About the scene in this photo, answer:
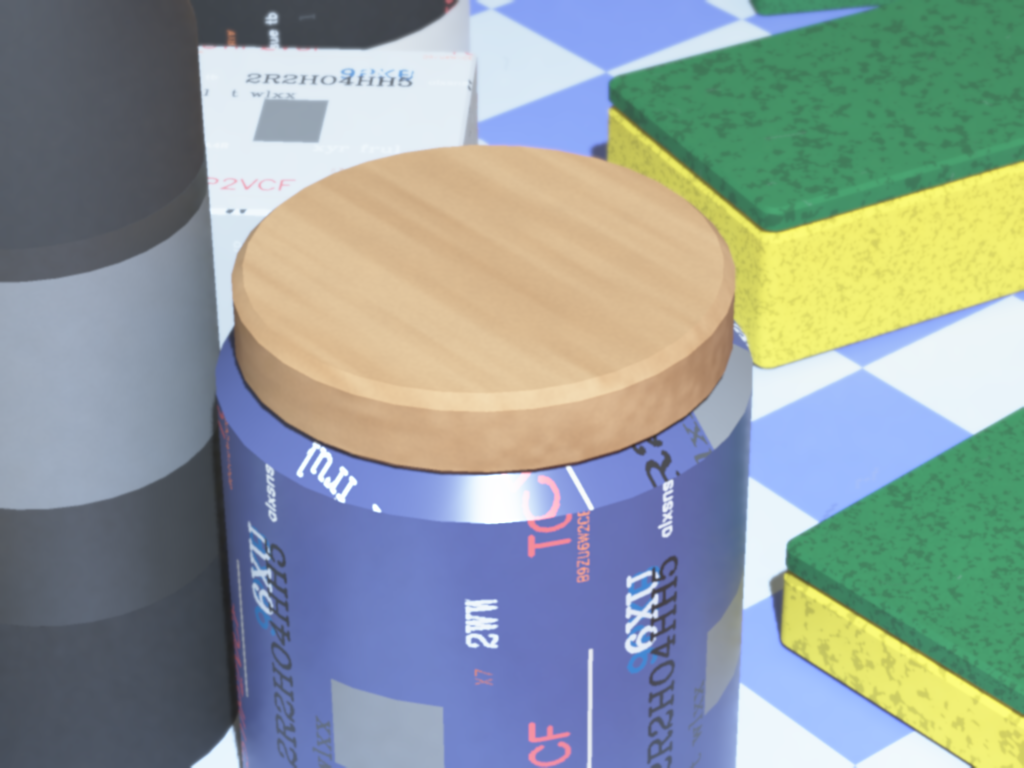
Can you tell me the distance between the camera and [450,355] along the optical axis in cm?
46.8

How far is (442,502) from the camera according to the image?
1.530ft

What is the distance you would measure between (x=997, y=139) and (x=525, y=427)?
0.771ft

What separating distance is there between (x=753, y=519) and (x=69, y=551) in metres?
0.16

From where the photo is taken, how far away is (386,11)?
70.1 centimetres

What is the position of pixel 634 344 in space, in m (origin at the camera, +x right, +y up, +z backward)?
(0.019, 0.006, -0.470)

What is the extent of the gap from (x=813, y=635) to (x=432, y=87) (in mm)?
137

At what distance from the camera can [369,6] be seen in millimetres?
697

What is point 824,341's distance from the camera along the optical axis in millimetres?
663

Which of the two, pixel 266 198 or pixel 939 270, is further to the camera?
pixel 939 270

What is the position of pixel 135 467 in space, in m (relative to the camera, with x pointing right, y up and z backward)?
(-0.063, -0.014, -0.512)

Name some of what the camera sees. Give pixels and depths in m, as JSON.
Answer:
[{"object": "jar", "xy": [486, 469], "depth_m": 0.464}]

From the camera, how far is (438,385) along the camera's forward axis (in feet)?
1.51

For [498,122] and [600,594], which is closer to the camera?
[600,594]

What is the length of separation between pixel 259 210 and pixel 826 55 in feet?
0.57

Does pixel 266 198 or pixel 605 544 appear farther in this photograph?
pixel 266 198

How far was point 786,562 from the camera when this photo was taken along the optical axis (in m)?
0.57

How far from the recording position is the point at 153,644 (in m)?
0.53
